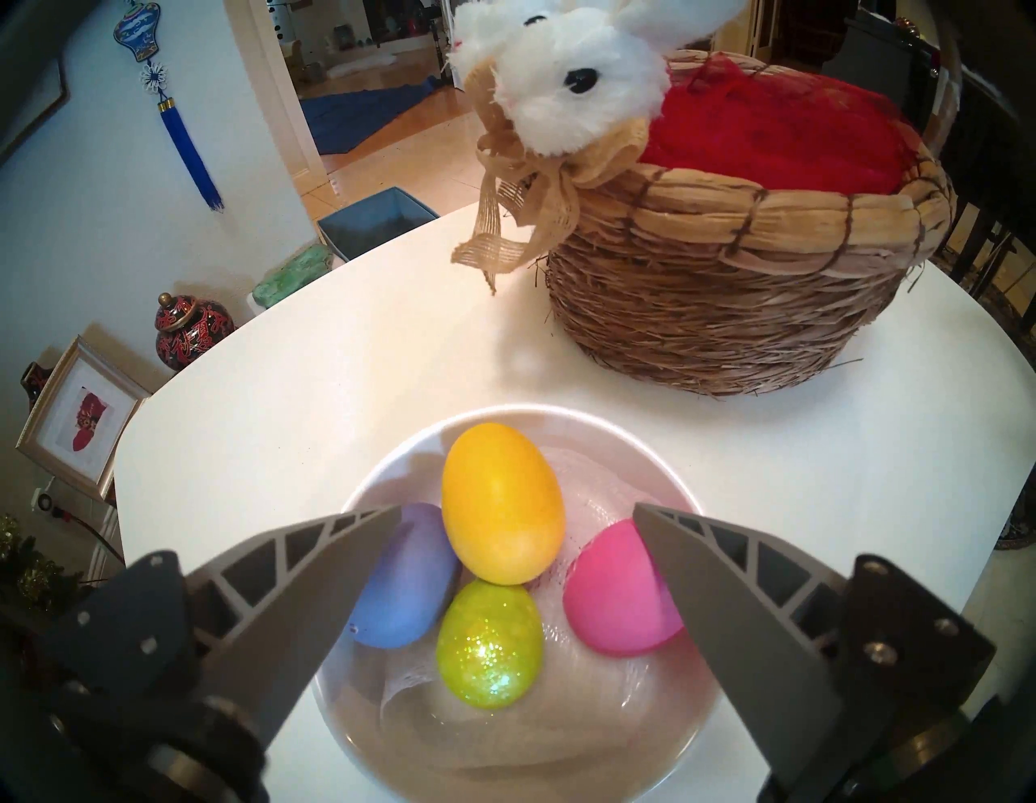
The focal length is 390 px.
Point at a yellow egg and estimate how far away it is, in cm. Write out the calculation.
Location: (502, 494)
Endpoints: (486, 423), (516, 584)
Span in the image = sqrt((516 - 486)**2 + (584 - 423)**2) = 164 px
True span ~ 5.3 cm
Depth = focal length * true span / span in the image = 390 * 5.3 / 164 = 12.6 cm
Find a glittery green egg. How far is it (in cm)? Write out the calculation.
Location: (491, 634)
Endpoints: (480, 708), (500, 586)
Span in the image = sqrt((500 - 480)**2 + (708 - 586)**2) = 124 px
True span ~ 3.6 cm
Depth = focal length * true span / span in the image = 390 * 3.6 / 124 = 11.3 cm
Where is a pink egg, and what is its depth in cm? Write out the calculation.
Location: (620, 609)
Endpoints: (587, 546), (642, 653)
Span in the image = sqrt((642 - 587)**2 + (653 - 546)**2) = 120 px
True span ~ 3.8 cm
Depth = focal length * true span / span in the image = 390 * 3.8 / 120 = 12.3 cm
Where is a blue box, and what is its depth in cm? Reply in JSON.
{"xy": [372, 221], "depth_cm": 139.9}
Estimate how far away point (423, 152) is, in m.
2.399
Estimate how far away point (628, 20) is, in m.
0.096
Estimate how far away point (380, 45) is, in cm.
368.0
